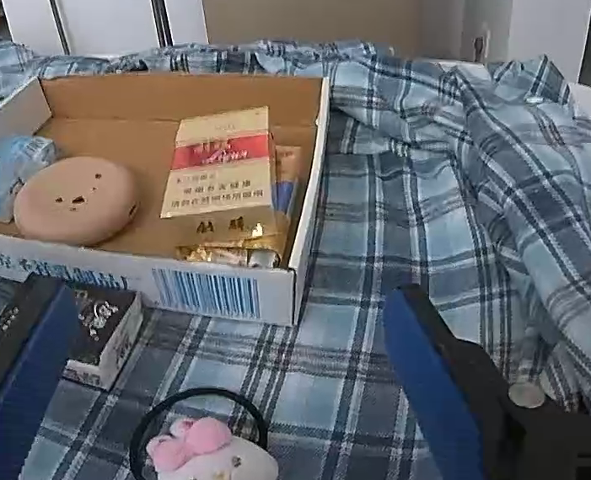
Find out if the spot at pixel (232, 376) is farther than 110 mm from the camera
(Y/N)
Y

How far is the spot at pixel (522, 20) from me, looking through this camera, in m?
1.150 m

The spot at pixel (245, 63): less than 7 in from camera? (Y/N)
N

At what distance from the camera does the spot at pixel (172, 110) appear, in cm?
37.6 cm

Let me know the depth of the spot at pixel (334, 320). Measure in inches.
9.8 in

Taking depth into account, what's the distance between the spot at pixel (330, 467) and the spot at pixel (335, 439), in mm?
13 mm

